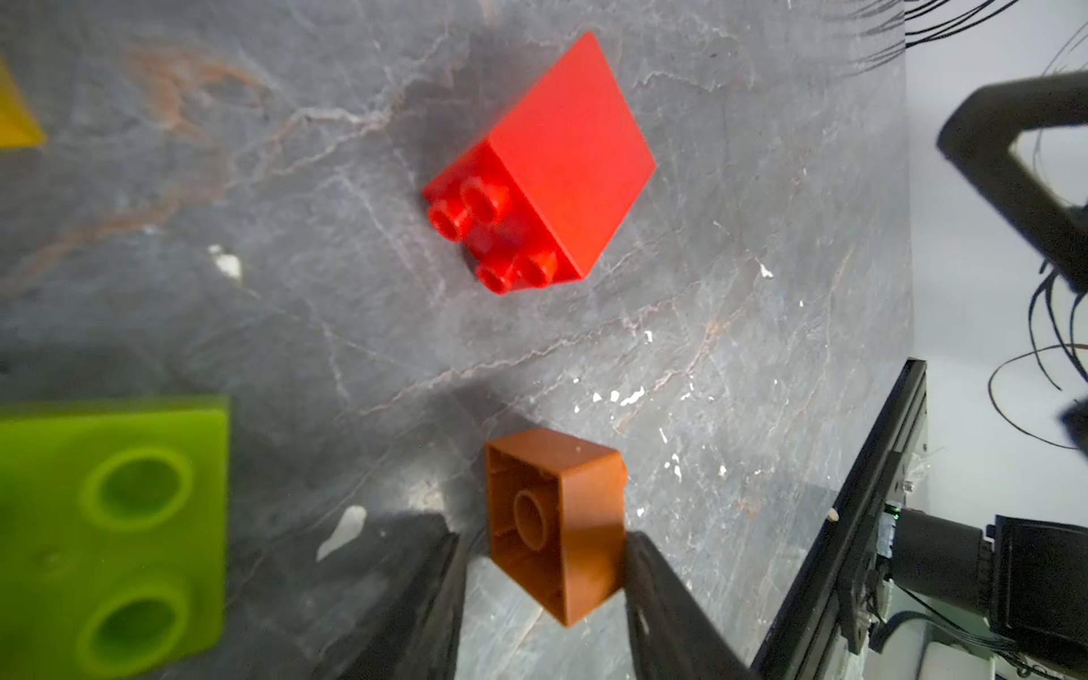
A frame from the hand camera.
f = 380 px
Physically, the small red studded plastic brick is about 4.8 centimetres in length.
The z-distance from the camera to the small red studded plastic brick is 7.2 centimetres.
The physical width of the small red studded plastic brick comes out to 3.2 centimetres.
